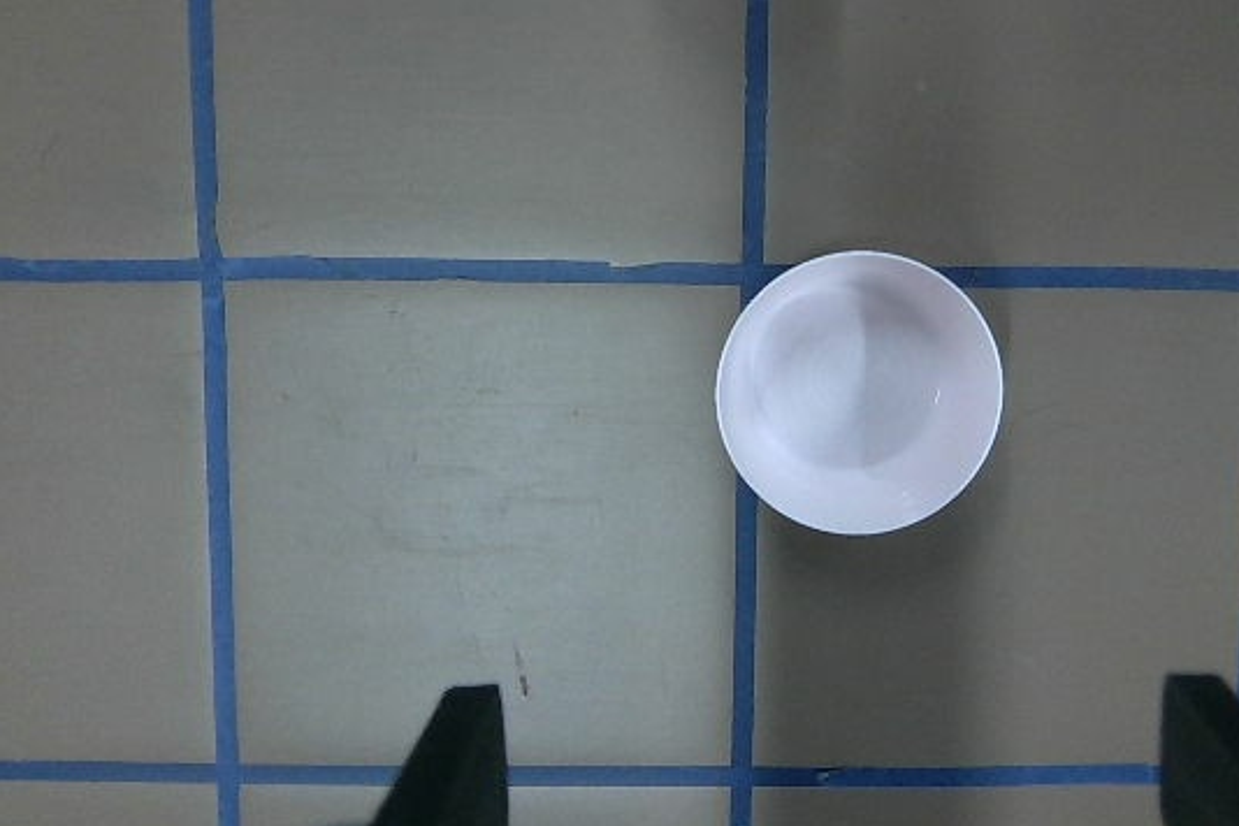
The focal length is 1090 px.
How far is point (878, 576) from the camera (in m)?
0.501
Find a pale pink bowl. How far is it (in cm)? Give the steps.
Location: (861, 393)
Edges: (715, 393), (1003, 393)
Apparent size = 1003 - 715 = 288 px
Physical size ≈ 12.1 cm
Distance from the camera = focal length * physical size / apparent size = 1090 * 12.1 / 288 = 45.8 cm
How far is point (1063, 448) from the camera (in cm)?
49.4
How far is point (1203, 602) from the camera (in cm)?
50.5
